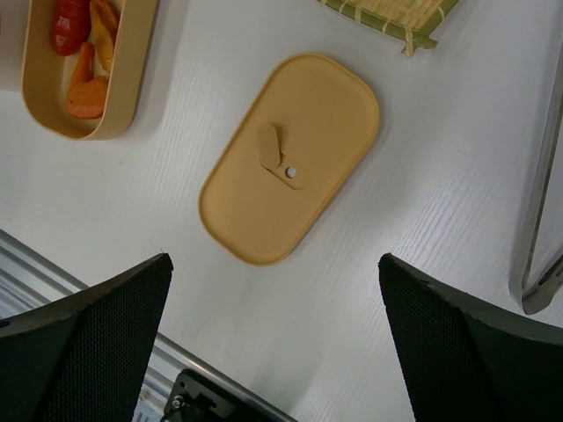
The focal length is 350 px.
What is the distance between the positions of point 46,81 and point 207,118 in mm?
169

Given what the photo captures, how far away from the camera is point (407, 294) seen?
0.386 feet

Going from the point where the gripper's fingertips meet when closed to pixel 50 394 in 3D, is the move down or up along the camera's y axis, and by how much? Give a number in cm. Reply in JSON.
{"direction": "down", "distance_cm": 1.8}

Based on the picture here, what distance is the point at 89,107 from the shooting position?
12.68 inches

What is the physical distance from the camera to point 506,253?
264 millimetres

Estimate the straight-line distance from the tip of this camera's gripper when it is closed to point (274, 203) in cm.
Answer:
16.0

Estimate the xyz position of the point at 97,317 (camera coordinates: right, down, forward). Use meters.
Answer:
(-0.048, 0.027, 0.090)

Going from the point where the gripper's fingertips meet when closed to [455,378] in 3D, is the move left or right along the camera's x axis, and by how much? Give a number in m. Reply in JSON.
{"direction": "right", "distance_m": 0.047}

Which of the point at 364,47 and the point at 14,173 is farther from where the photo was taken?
the point at 14,173

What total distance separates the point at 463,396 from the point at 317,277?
0.232 meters

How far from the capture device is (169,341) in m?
0.378

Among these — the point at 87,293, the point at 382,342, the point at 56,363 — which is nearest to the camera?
the point at 56,363

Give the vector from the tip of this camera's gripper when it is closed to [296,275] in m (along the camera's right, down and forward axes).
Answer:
(0.017, 0.037, 0.170)

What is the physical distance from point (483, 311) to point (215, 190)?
26.3 centimetres

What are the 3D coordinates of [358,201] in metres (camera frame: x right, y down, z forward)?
(0.065, -0.010, 0.290)

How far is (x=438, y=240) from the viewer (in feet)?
0.907

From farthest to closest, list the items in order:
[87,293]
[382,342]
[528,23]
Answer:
[382,342], [528,23], [87,293]

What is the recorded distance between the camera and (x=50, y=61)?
332mm

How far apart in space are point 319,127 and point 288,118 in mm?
27

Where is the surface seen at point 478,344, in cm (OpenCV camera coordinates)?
(4.4, 2.9, 7.6)

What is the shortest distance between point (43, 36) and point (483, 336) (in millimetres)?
408

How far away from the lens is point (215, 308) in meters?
0.351

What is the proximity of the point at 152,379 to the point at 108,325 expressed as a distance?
351 millimetres

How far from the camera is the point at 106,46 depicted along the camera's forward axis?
12.30 inches

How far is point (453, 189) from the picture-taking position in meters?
0.267

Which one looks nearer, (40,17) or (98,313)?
(98,313)
